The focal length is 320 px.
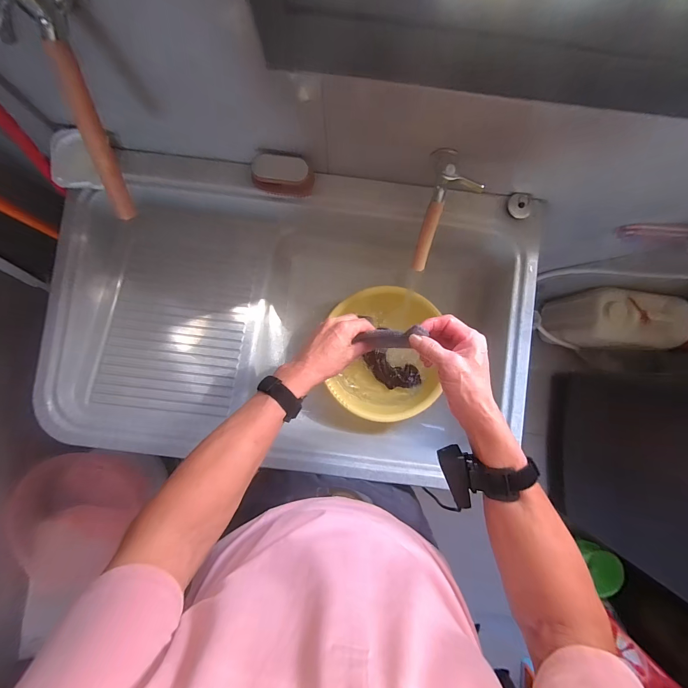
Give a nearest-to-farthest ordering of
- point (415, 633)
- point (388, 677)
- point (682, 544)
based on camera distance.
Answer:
point (388, 677) → point (415, 633) → point (682, 544)

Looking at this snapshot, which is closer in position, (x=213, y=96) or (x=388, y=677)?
(x=388, y=677)

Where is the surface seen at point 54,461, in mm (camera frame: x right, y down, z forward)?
(-774, 314, 849)

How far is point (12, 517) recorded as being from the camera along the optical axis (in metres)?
0.833

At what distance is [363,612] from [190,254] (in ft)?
2.223

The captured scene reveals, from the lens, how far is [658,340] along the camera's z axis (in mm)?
1002

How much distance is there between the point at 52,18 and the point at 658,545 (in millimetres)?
1600

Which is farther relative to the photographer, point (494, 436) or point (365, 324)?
point (365, 324)

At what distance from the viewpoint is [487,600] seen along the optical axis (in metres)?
0.477

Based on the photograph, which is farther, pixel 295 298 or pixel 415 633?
pixel 295 298

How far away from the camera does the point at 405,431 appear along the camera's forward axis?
756 mm

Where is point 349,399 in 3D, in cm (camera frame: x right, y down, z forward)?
(1.3, 12.7, 72.9)

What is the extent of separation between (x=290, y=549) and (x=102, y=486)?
93.5cm

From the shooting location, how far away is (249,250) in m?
0.683

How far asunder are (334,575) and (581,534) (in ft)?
4.336

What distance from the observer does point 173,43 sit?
409 mm

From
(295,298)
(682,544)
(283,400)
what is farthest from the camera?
(682,544)

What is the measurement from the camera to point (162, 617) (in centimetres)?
23.1

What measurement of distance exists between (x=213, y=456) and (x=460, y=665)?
0.895 ft

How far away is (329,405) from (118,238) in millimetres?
598

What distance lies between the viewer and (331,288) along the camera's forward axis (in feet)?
2.650

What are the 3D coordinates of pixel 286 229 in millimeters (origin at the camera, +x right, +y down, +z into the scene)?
(-125, -250, 691)

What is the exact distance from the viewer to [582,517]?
1.122 meters
